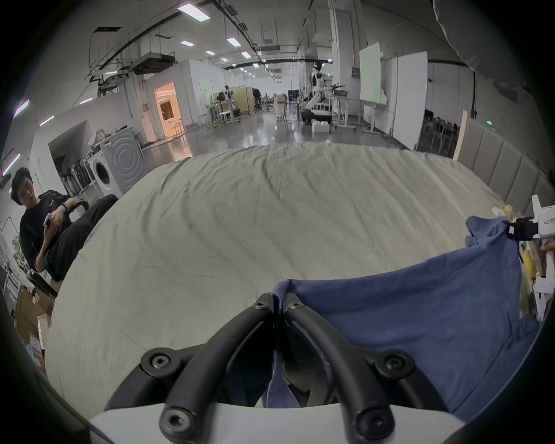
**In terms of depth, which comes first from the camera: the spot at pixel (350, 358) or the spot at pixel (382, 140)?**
The spot at pixel (350, 358).

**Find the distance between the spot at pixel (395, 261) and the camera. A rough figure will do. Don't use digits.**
Twenty-three centimetres.

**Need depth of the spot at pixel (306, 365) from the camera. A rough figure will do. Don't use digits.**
Six centimetres.

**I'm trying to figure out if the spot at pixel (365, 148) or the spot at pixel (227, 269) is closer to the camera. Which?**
The spot at pixel (227, 269).

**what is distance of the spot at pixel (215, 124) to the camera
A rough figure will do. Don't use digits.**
Four hundred sixty-six centimetres.

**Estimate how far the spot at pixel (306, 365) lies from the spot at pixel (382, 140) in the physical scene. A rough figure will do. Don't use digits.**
Three hundred sixty-two centimetres.

